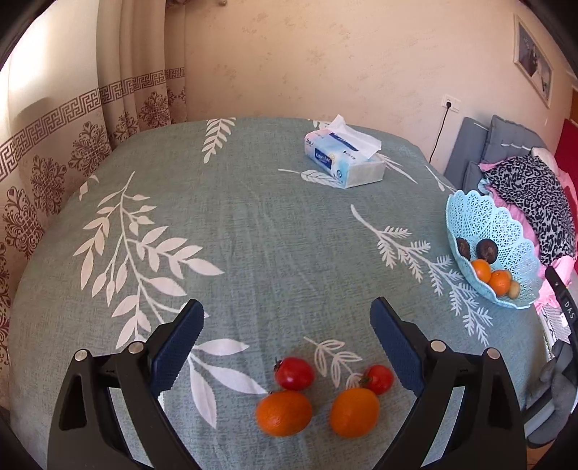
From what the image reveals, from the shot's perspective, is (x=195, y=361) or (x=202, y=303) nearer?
(x=195, y=361)

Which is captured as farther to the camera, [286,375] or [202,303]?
[202,303]

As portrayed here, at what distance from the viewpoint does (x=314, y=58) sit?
79.2cm

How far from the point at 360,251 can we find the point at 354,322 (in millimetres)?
89

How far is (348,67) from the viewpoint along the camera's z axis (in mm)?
831

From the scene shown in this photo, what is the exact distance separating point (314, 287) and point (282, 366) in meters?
0.091

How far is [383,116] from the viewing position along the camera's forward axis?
40.31 inches

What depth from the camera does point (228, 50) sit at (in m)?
0.723

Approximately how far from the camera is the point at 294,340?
0.177 meters

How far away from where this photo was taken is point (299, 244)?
0.825 ft

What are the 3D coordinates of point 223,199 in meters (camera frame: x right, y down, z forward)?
(-0.085, -0.052, 0.289)

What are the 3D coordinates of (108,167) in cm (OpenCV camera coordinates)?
(-35.7, -14.4, 32.5)

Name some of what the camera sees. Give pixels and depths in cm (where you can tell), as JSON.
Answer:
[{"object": "light blue lattice basket", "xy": [506, 231]}, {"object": "tissue box", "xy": [343, 159], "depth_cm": 31.2}, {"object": "table", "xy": [252, 224], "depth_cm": 26.4}]

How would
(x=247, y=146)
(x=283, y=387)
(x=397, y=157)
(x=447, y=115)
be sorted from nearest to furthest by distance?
(x=283, y=387), (x=247, y=146), (x=397, y=157), (x=447, y=115)

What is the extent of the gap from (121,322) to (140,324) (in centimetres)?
2.4

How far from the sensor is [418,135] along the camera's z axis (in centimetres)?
110.7

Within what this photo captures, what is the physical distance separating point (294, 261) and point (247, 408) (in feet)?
0.497

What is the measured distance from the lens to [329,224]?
27.7 centimetres
